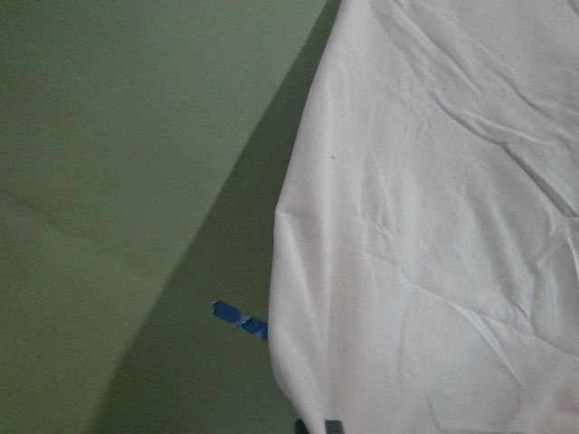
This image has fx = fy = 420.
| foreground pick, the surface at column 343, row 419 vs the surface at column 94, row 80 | the surface at column 343, row 419 |
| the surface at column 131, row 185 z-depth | 10.3 inches |
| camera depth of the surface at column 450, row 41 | 11.2 inches |
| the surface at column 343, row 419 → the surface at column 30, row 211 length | 8.5 inches |
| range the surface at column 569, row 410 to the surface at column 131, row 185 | 13.2 inches |
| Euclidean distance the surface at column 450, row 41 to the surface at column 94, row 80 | 9.1 inches |
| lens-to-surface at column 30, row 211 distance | 10.0 inches |
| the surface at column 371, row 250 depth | 10.6 inches |
